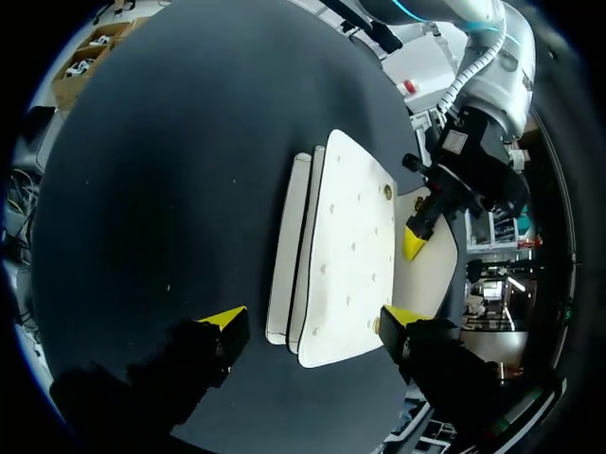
the spot at (304, 274)–the spot at (215, 182) distance (centimeters) ... 10.4
the spot at (447, 182) depth (from camera) (centimeters) ... 15.8
the spot at (347, 279) vs the spot at (304, 274) closest ... spot at (304, 274)
estimated 3D distance, the spot at (238, 207) to the spot at (401, 248) (centimeters) ... 19.0
the spot at (401, 248) observed depth (centimeters) ... 23.0
lens-to-spot at (390, 90) distance (centimeters) ... 46.9
the spot at (215, 182) camera range (centimeters) ... 14.7
real distance the spot at (390, 90) to the spot at (447, 182) (centimeters) ... 51.8
